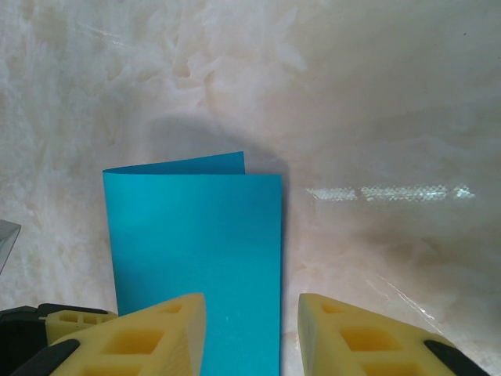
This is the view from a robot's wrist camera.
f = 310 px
Query: Is the gripper going to be short of the blue paper near (189,234) even after moving 0.07 m in the direction it points? Write 1 for yes and 0 for no.
Result: 0
Query: Which way is the blue paper near (189,234) from the fingertips, left or right, and how far (metres)? Reply in plain English.
Result: I'd say 0.029 m to the left.
